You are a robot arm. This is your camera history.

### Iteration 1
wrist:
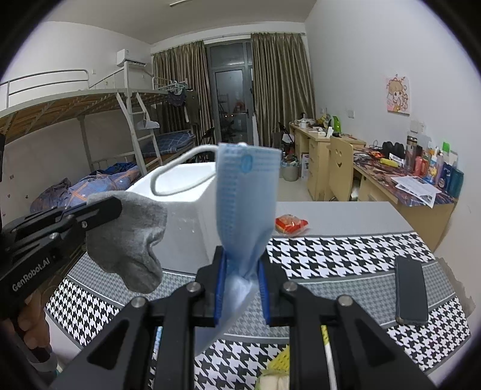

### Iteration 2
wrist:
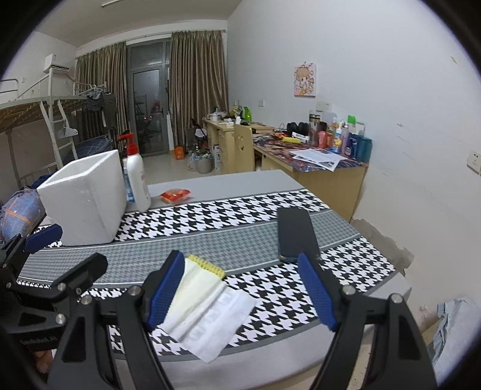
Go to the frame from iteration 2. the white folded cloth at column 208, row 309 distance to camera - 0.22 m.
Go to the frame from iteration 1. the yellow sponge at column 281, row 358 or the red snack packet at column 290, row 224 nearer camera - The yellow sponge.
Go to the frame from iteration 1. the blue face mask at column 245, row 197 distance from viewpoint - 0.09 m.
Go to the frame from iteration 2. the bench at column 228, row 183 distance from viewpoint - 0.57 m.
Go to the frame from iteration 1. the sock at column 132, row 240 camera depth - 0.14 m.
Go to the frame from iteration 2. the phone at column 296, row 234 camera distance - 0.34 m.
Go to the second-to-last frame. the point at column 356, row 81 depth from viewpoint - 1.38 m.
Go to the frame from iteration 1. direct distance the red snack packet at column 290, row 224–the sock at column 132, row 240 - 0.34 m.
